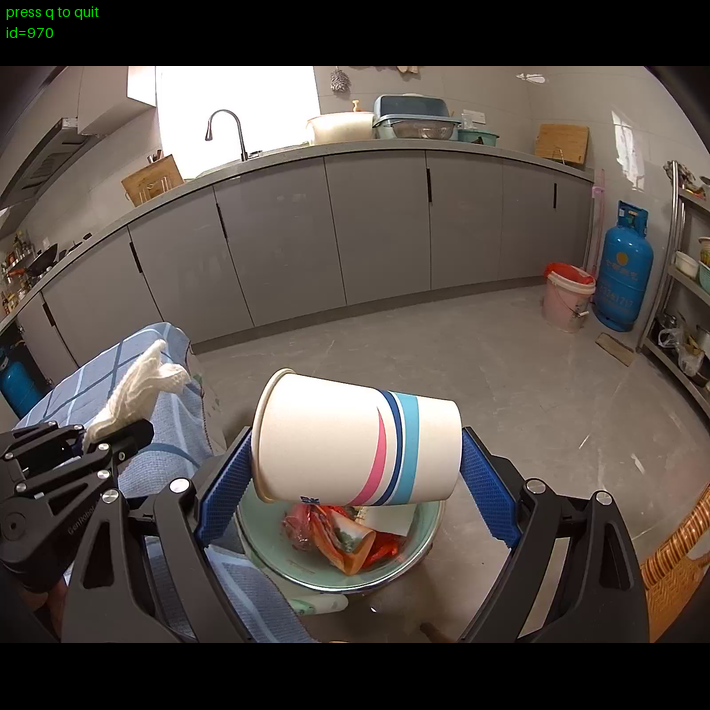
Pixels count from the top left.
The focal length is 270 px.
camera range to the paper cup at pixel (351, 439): 102 mm.
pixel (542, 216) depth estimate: 1059 mm.
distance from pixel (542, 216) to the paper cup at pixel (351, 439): 1590 mm.
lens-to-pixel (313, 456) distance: 99 mm.
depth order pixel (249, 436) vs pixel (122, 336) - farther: Pixel (122, 336).
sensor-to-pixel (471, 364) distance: 939 mm.
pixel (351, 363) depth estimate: 1026 mm.
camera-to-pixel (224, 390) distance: 992 mm.
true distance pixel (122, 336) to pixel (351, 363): 1161 mm.
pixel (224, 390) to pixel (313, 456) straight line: 1029 mm.
